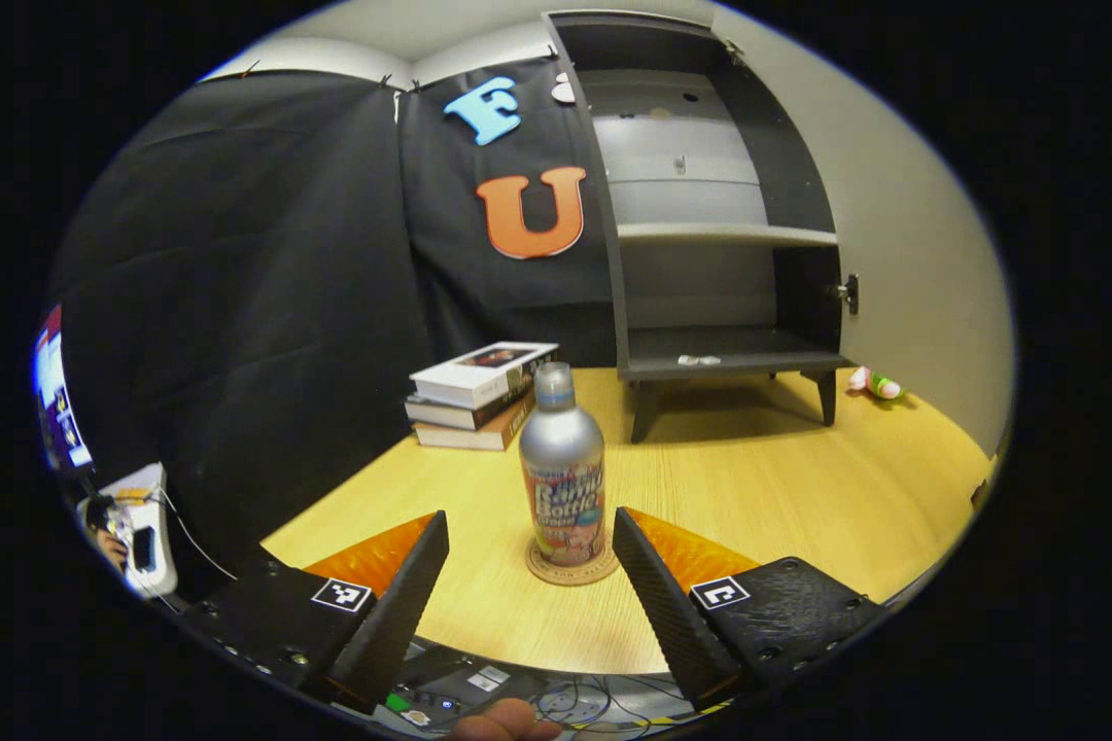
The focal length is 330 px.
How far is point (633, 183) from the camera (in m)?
0.55
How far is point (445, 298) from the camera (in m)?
0.92
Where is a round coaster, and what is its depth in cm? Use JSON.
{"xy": [575, 574], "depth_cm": 24.3}
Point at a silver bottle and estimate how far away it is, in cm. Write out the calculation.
Pixel: (561, 473)
Opposite edges: (522, 464), (604, 463)
Size in pixels = √((604 - 522)² + (464 - 463)²) = 82 px
True size ≈ 5.8 cm
Depth = focal length × true size / size in pixels = 330 × 5.8 / 82 = 23.3 cm
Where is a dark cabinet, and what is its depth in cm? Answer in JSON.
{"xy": [715, 206], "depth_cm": 52.9}
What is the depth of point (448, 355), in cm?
98.0
